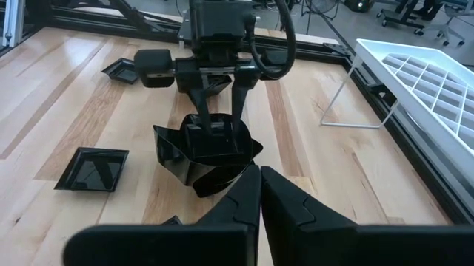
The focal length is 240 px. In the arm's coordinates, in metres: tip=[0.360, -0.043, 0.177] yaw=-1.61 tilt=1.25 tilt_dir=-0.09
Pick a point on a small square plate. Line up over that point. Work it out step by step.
Small square plate: pixel (92, 171)
Spot straight below the gripper: below the picture
Gap right in the picture ≈ -0.164 m
Gap up in the picture ≈ 0.123 m
Picture right, in the arm's axes = (cos(yaw), sin(yaw)) = (cos(-1.61), sin(-1.61)) = (-0.039, -0.999)
Picture up, in the arm's axes = (-sin(yaw), cos(yaw)) = (0.999, -0.039)
Move = gap right × picture right + gap up × picture up = -0.164 × (-0.039, -0.999) + 0.123 × (0.999, -0.039) = (0.129, 0.159) m
Goal = tip + move = (0.360, -0.043) + (0.129, 0.159) = (0.489, 0.116) m
Distance to move = √(0.129² + 0.159²) = 0.205 m
Lined up before the move (within 0.02 m)? 0.205 ≥ 0.02, so no
